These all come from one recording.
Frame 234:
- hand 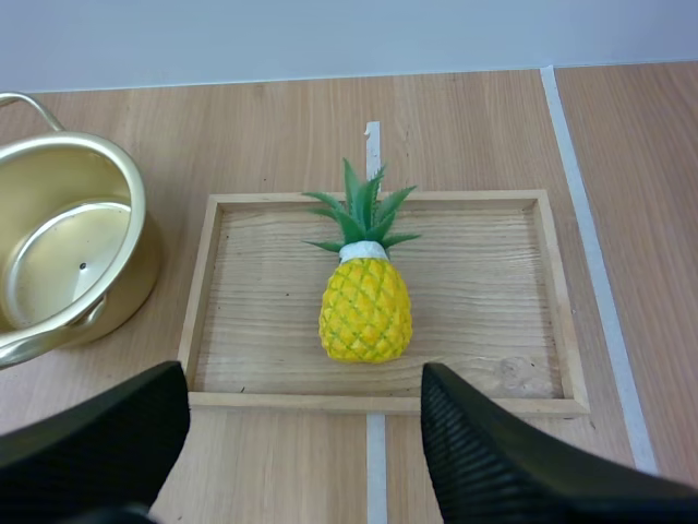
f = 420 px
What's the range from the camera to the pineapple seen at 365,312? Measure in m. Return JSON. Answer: {"answer_m": 0.241}
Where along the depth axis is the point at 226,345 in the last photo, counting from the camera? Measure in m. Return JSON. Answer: {"answer_m": 0.299}
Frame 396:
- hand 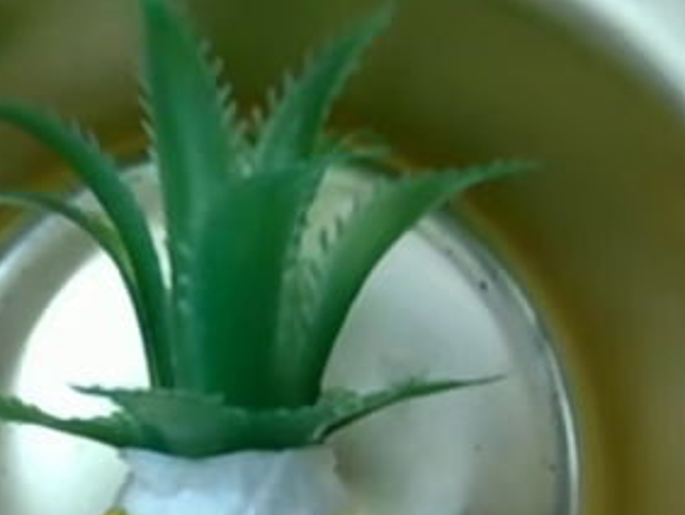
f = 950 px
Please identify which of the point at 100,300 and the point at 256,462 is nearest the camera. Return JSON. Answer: {"answer": "point at 256,462"}
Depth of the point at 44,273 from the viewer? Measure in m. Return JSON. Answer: {"answer_m": 0.163}
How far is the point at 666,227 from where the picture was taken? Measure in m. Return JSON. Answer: {"answer_m": 0.120}
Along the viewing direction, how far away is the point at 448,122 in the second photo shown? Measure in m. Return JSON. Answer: {"answer_m": 0.141}
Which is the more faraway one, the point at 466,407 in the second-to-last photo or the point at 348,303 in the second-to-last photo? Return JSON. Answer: {"answer": "point at 348,303 in the second-to-last photo"}
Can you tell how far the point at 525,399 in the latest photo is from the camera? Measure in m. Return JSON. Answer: {"answer_m": 0.165}
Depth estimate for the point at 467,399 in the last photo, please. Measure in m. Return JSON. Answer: {"answer_m": 0.165}
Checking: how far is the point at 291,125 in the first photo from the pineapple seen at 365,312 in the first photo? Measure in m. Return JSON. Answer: {"answer_m": 0.223}
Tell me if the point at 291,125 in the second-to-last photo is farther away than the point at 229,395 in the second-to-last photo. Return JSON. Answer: {"answer": true}
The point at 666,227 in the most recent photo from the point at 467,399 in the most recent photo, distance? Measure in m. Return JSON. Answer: {"answer_m": 0.057}
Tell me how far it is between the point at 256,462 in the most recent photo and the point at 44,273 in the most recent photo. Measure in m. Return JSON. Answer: {"answer_m": 0.073}
